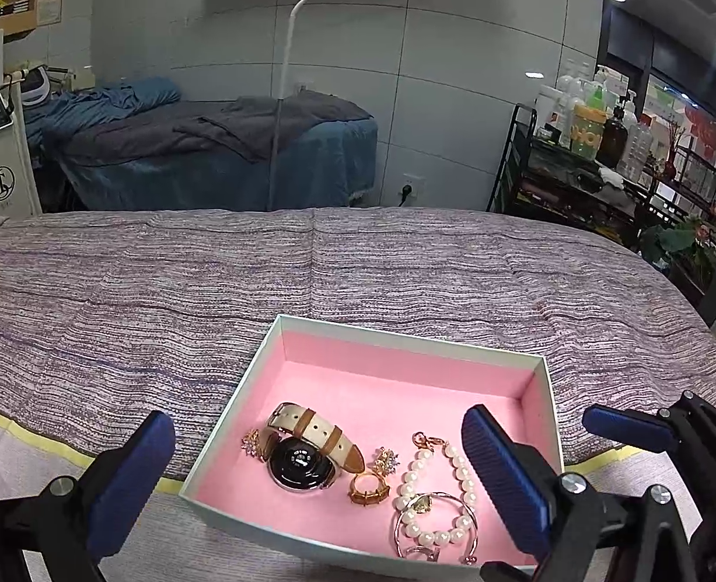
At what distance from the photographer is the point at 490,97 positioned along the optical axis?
45.14 inches

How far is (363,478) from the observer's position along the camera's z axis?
0.21m

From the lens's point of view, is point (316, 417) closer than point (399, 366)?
Yes

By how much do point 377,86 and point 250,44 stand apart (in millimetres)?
686

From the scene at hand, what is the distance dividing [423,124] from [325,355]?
129.1 cm

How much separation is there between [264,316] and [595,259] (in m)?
0.47

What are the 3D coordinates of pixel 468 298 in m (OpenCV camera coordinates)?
(0.117, 0.007, 0.368)

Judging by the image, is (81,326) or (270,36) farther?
(270,36)

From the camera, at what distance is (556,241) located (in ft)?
1.56

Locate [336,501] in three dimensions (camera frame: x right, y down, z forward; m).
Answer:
(-0.010, 0.129, 0.193)

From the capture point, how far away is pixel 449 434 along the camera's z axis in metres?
0.24

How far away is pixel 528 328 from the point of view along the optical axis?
0.33 m

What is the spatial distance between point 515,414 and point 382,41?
1431 millimetres

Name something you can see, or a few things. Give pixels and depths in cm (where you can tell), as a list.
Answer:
- purple striped cover (202, 288): 34.7 cm
- pink-lined box (546, 382): 21.6 cm
- treatment bed (215, 154): 86.2 cm
- silver bangle (436, 544)
- gold ring (369, 489)
- tan strap (323, 434): 17.6 cm

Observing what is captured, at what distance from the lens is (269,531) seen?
13.4 cm

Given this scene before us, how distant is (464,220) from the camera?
0.50m

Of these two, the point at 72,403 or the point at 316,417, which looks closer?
the point at 316,417

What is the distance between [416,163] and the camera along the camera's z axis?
55.23 inches
